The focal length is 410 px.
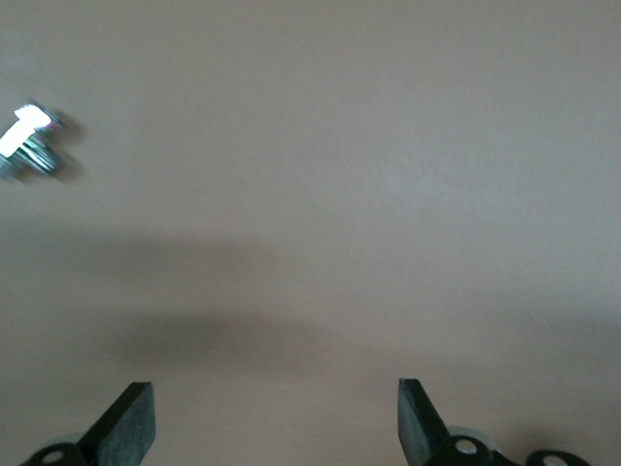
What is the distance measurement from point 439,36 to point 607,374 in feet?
1.041

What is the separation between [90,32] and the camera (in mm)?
298

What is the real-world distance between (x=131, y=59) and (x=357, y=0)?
17.6cm

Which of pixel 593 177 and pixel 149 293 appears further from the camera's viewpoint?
pixel 593 177

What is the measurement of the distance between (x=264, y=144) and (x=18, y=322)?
23.1 cm

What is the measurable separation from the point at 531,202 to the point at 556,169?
0.034 meters

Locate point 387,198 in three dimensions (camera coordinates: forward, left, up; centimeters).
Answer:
(32.7, -6.1, 2.7)

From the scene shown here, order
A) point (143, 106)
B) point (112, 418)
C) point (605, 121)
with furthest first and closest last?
point (605, 121), point (143, 106), point (112, 418)

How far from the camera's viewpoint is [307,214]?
32.2cm

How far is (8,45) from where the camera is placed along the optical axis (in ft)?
0.963

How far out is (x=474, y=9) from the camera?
0.323 meters

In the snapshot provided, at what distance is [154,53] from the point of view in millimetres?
303

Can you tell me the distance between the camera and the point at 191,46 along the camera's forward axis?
305mm

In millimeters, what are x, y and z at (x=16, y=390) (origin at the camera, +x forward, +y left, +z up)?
(311, 226, -121)

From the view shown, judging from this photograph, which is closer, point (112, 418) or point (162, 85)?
point (112, 418)

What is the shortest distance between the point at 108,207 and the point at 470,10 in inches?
12.50

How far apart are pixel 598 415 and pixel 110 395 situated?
16.04 inches

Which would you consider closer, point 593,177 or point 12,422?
point 12,422

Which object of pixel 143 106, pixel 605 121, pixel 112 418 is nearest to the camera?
pixel 112 418

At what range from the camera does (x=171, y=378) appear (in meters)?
0.322

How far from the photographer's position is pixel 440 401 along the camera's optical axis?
1.126 feet

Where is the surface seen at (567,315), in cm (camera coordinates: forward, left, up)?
(34.8, -21.6, -6.9)

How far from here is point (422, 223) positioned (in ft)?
1.086
